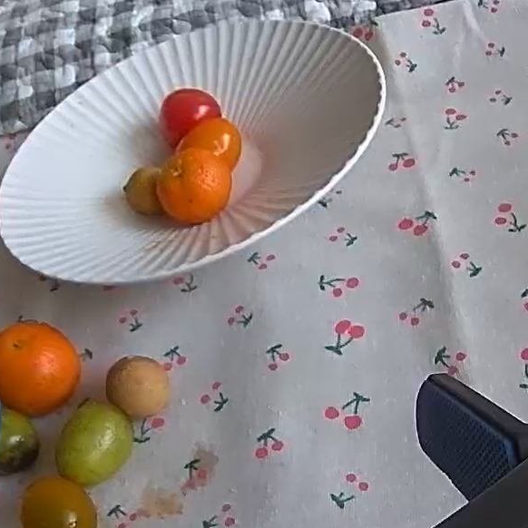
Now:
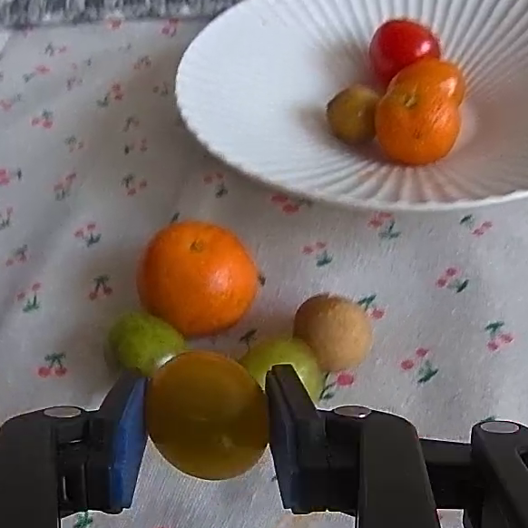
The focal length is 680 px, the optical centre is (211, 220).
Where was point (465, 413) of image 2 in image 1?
[253, 432]
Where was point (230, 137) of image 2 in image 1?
[42, 243]
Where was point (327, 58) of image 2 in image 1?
[129, 140]
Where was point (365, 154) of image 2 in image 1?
[160, 224]
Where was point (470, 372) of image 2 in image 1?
[254, 394]
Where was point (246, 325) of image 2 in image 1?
[80, 394]
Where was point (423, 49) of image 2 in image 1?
[201, 112]
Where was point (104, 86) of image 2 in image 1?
out of view
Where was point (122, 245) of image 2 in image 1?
out of view
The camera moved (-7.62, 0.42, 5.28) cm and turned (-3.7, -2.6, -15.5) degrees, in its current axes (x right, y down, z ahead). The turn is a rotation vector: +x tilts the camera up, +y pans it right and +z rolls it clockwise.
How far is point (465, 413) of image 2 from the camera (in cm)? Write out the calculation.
Match in image 1: (253, 432)
Lens distortion: too large to triangulate
Estimated depth ≈ 20.5 cm
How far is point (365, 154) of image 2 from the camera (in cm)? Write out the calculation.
Match in image 1: (160, 224)
Lens distortion: small
Without the rotation = (160, 224) rotated by (3.7, 2.6, 15.5) degrees = (197, 171)
Parallax in x = 197 - 365 = -168 px
Pixels from centre = 197 - 211 = -14 px
Depth = (focal length * move right - pixels from centre * move ahead) / parallax = (680 * (-7.62) - (-14) * 5.28) / (-168) = (-5181.6 - (-73.92)) / (-168) = -5107.68 / (-168) = 30.4 cm
